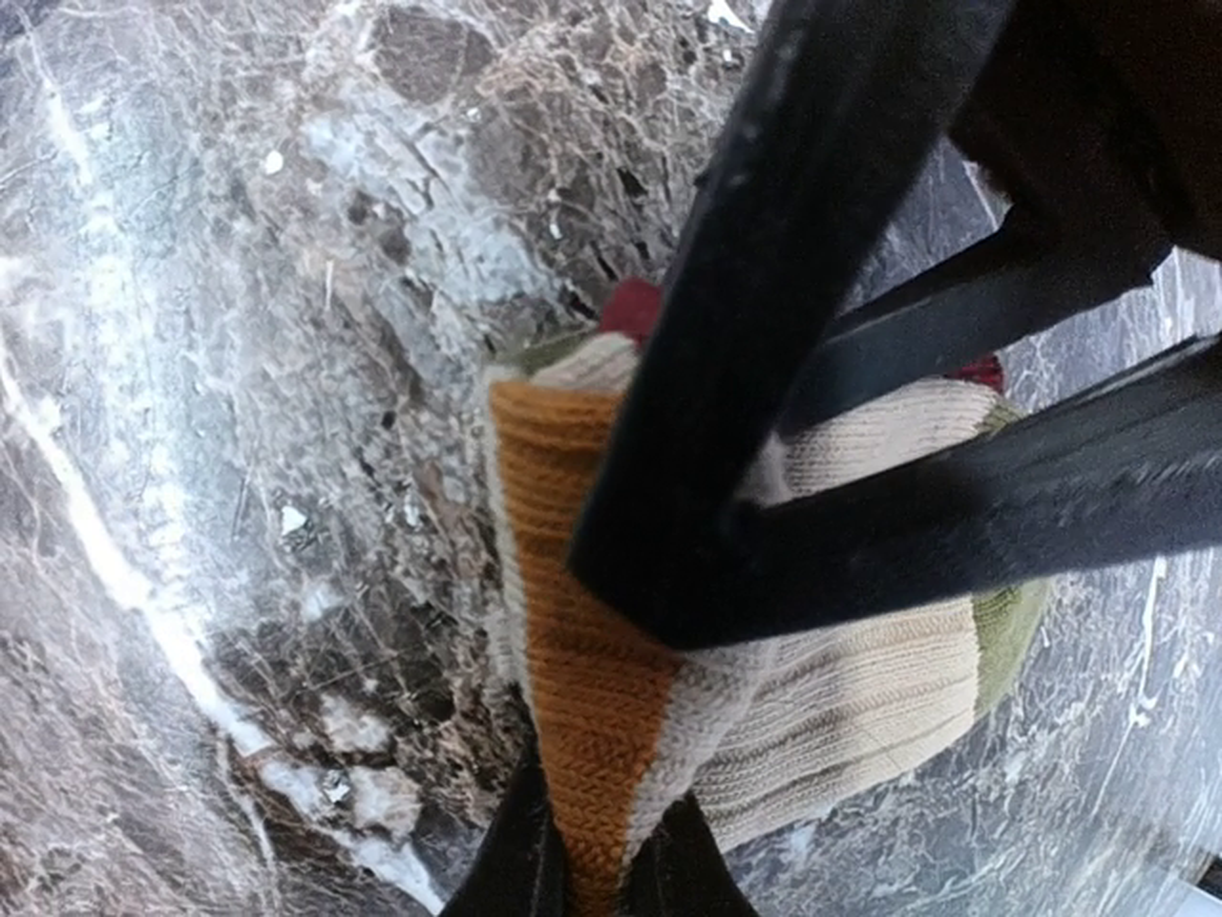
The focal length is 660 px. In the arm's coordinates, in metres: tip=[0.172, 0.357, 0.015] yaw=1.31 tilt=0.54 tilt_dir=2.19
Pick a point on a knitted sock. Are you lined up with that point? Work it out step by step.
Knitted sock: at (778, 726)
Spot straight below the gripper: (586, 778)
Error right in the image ≈ 0.028 m
Error up in the image ≈ 0.008 m
Image right, in the arm's axes = (cos(yaw), sin(yaw)) = (cos(1.31), sin(1.31)) = (0.258, 0.966)
Image up, in the arm's axes = (-sin(yaw), cos(yaw)) = (-0.966, 0.258)
Move = error right × image right + error up × image up = 0.028 × (0.258, 0.966) + 0.008 × (-0.966, 0.258) = (-0.001, 0.029) m
New position = tip + move = (0.172, 0.357) + (-0.001, 0.029) = (0.171, 0.386) m
Distance to move = √((-0.001)² + 0.029²) = 0.029 m
Lined up (within 0.02 m)? 0.029 ≥ 0.02, so no
